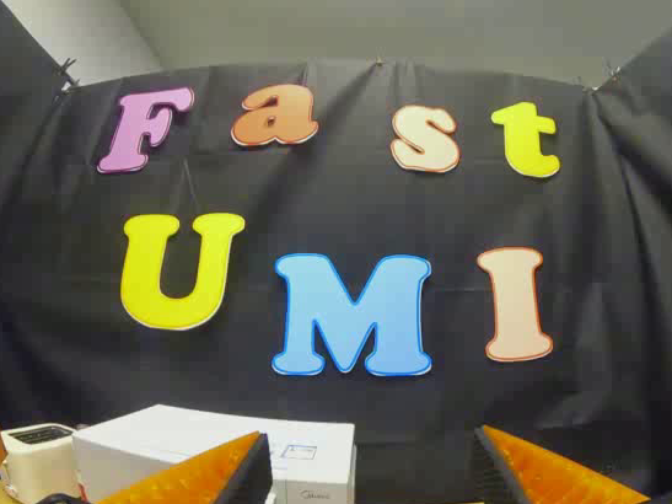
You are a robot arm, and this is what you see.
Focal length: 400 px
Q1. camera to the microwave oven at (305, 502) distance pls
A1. around 0.391m

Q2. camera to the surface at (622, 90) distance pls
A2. around 0.856m

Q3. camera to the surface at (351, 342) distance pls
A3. around 0.825m

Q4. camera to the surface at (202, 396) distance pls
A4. around 0.789m

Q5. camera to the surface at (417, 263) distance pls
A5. around 0.879m

